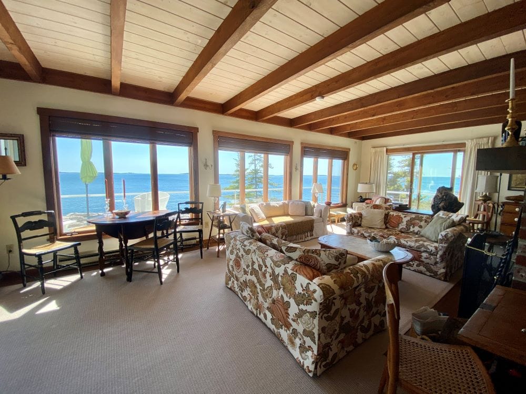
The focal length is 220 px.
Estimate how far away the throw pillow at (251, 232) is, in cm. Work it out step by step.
Edge pixels: (240, 226), (260, 236)
Actual size ≈ 25.2 cm
Size in the image = √((260 − 240)² + (236 − 226)²) = 22 px
Distance from the camera = focal length × actual size / size in the image = 220 × 25.2 / 22 = 252.0 cm
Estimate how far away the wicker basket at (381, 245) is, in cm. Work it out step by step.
Edge pixels: (368, 244), (395, 244)
Actual size ≈ 34.3 cm
Size in the image = 395 − 368 = 27 px
Distance from the camera = focal length × actual size / size in the image = 220 × 34.3 / 27 = 279.5 cm
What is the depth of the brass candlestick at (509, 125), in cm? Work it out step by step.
Edge pixels: (508, 99), (510, 146)
Actual size ≈ 24.5 cm
Size in the image = √((510 − 508)² + (146 − 99)²) = 47 px
Distance from the camera = focal length × actual size / size in the image = 220 × 24.5 / 47 = 114.7 cm
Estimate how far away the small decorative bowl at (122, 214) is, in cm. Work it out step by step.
Edge pixels: (112, 212), (131, 211)
Actual size ≈ 26.5 cm
Size in the image = √((131 − 112)² + (212 − 211)²) = 19 px
Distance from the camera = focal length × actual size / size in the image = 220 × 26.5 / 19 = 306.8 cm
